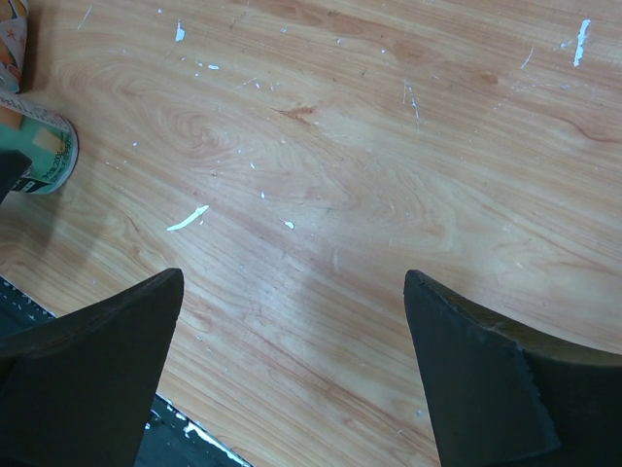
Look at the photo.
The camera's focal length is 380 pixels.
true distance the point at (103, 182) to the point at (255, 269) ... 137 millimetres
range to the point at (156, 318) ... 127 millimetres
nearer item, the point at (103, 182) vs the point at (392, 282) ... the point at (392, 282)
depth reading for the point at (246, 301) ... 234 millimetres
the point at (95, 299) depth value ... 265 millimetres
